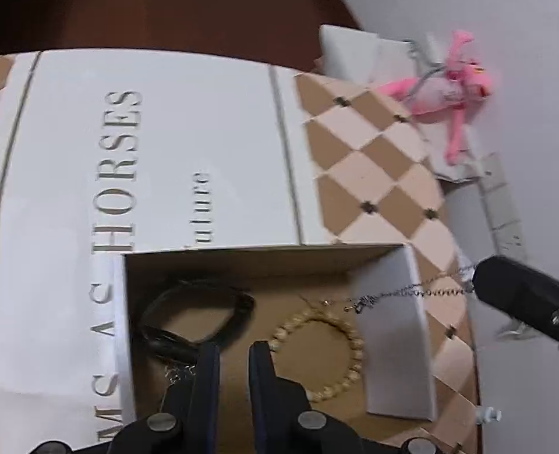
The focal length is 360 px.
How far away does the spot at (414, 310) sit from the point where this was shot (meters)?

0.215

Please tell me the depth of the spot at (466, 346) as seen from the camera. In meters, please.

0.318

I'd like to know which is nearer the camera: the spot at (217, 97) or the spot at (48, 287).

spot at (48, 287)

